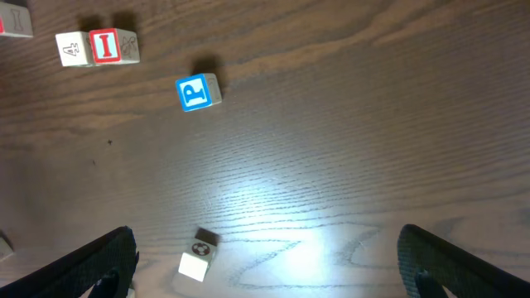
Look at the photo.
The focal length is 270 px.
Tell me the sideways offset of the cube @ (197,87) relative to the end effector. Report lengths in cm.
It's 6.0 cm to the left.

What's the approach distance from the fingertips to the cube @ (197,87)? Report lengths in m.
Around 0.173 m to go.

